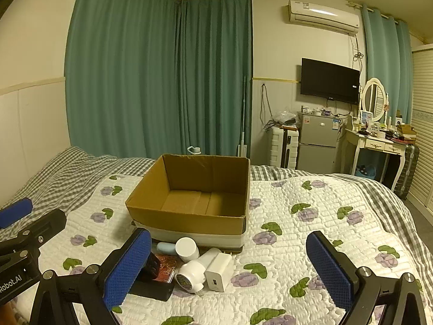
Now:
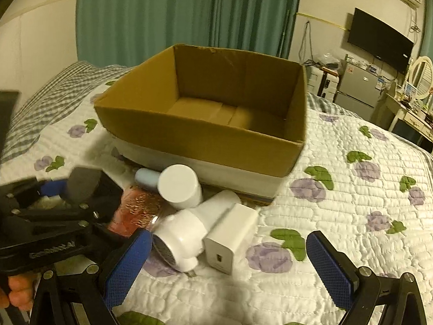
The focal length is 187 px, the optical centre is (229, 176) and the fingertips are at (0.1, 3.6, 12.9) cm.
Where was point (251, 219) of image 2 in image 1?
[228, 258]
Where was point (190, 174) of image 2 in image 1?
[192, 241]
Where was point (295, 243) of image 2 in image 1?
[259, 269]
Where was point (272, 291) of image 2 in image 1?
[247, 295]
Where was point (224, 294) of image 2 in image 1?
[221, 299]
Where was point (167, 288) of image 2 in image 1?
[189, 301]
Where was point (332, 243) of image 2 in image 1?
[284, 265]
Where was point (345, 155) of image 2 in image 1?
[290, 209]
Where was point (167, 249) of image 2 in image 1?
[185, 280]
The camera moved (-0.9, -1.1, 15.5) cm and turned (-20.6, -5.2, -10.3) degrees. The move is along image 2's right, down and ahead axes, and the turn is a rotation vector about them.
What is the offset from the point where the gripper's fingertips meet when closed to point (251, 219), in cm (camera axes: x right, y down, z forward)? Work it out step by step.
In image 1: (228, 258)
Lens distortion: too large to triangulate
Estimated depth ≈ 16.3 cm
Right of the camera = (x − centre x) × depth / focal length = (251 − 229) × 16.3 / 187 = 1.9 cm
Down from the camera = (y − centre y) × depth / focal length = (219 − 176) × 16.3 / 187 = 3.7 cm
From the fingertips = (right, down, depth) − fingertips = (1.9, 3.7, 16.3) − (0.1, 3.6, 12.9) = (1.8, 0.1, 3.4) cm
Between the fingers? no
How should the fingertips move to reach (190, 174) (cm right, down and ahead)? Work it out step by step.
In image 1: (192, 241)
Lens distortion: too large to triangulate
Estimated depth ≈ 16.1 cm
Right of the camera = (x − centre x) × depth / focal length = (190 − 229) × 16.1 / 187 = -3.4 cm
Down from the camera = (y − centre y) × depth / focal length = (174 − 176) × 16.1 / 187 = -0.2 cm
From the fingertips = (right, down, depth) − fingertips = (-3.4, -0.2, 16.1) − (0.1, 3.6, 12.9) = (-3.5, -3.8, 3.2) cm
Between the fingers? no
